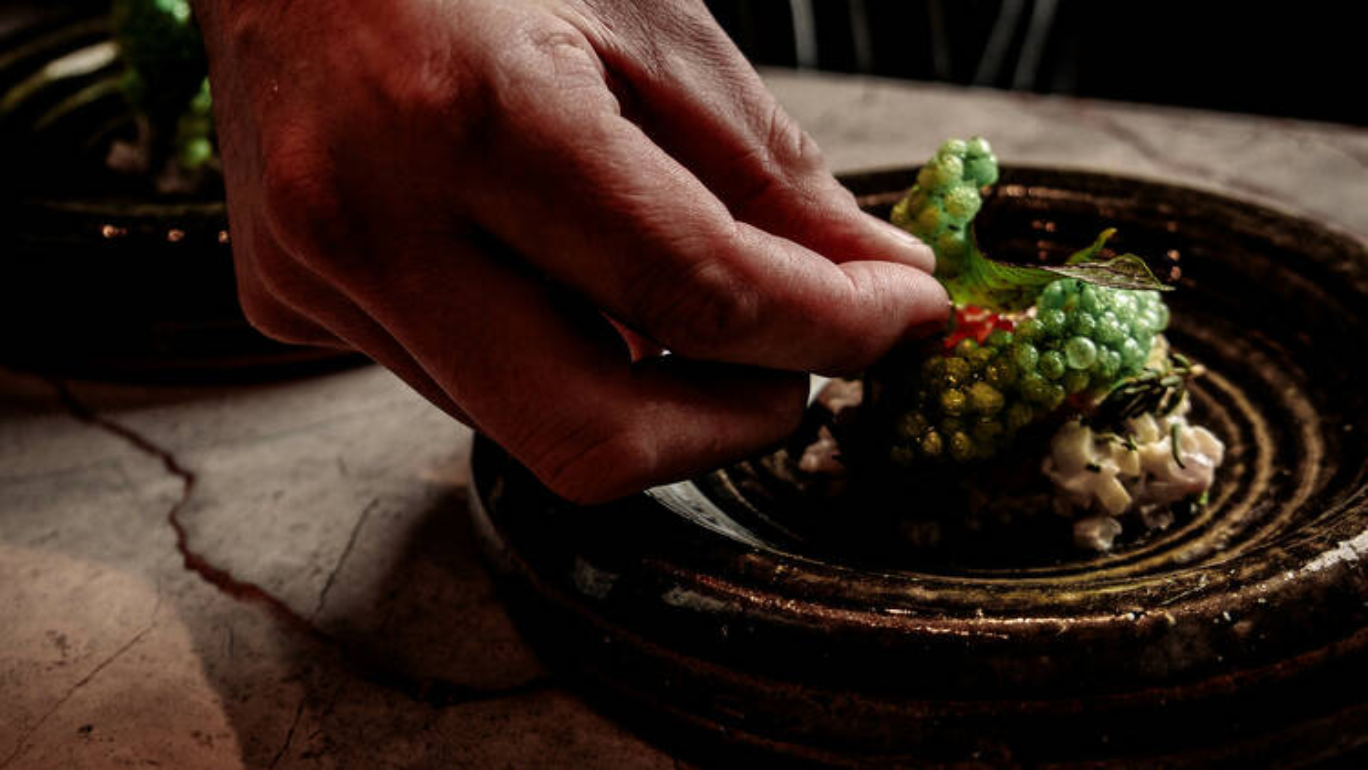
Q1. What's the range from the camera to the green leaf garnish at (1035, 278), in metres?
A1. about 0.310 metres

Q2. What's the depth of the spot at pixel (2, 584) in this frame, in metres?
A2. about 0.351 metres

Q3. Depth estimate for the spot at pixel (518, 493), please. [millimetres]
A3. about 315 millimetres

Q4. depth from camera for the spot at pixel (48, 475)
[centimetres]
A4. about 39.6 centimetres

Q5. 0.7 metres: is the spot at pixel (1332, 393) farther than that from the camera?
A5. no

